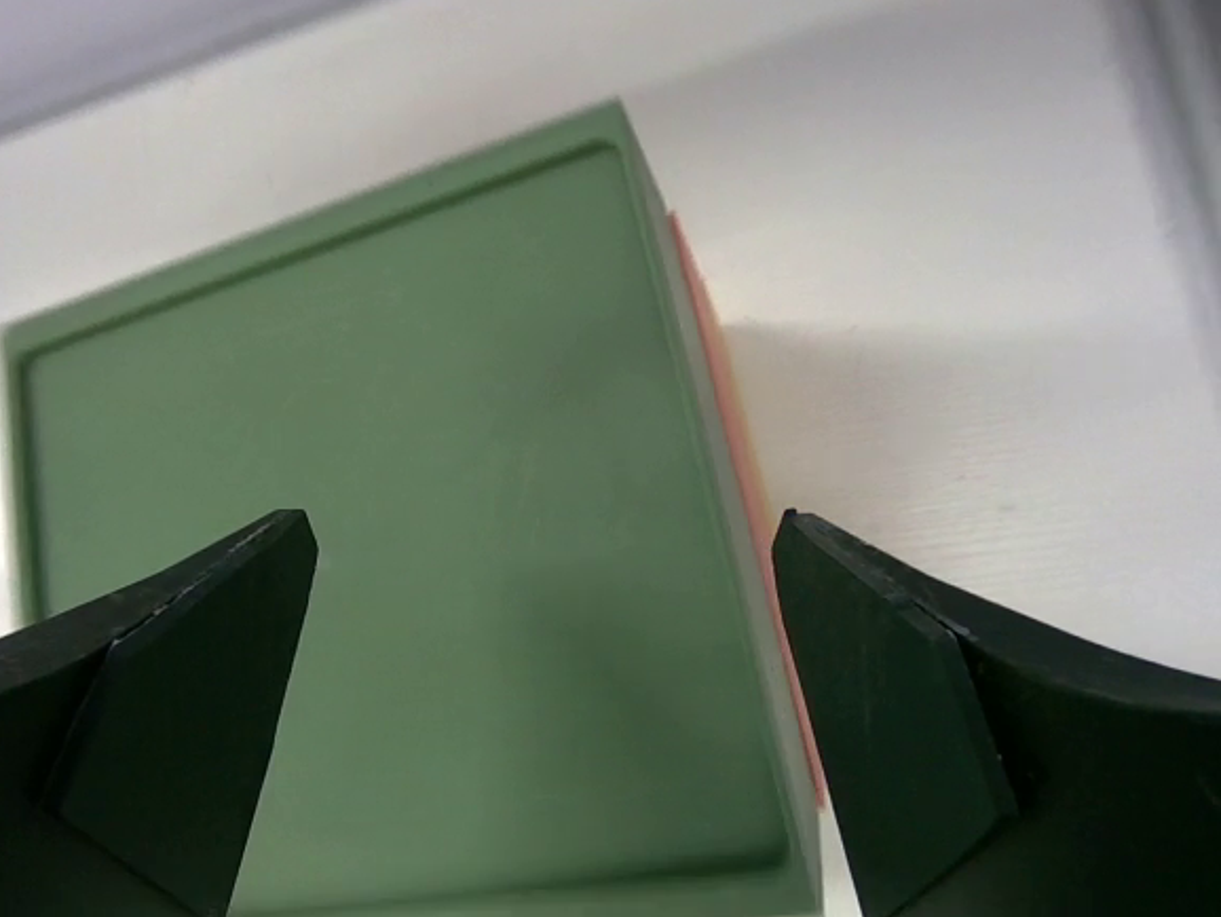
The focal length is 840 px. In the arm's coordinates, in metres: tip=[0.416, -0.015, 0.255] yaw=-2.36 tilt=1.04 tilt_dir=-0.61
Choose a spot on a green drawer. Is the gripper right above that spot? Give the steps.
Green drawer: pixel (537, 717)
Spot straight below the gripper: (591, 532)
Error right in the image ~ -0.013 m
Error up in the image ~ -0.040 m
Image right, in the arm's axes = (cos(yaw), sin(yaw)) = (cos(-2.36), sin(-2.36)) = (-0.710, -0.704)
Image up, in the arm's axes = (-sin(yaw), cos(yaw)) = (0.704, -0.710)
Move = error right * image right + error up * image up = -0.013 * (-0.710, -0.704) + (-0.040) * (0.704, -0.710) = (-0.019, 0.038) m
Target = tip + move = (0.416, -0.015) + (-0.019, 0.038) = (0.397, 0.023) m
Distance to move = sqrt((-0.019)**2 + 0.038**2) = 0.042 m
Lined up (within 0.02 m)? 0.042 >= 0.02, so no
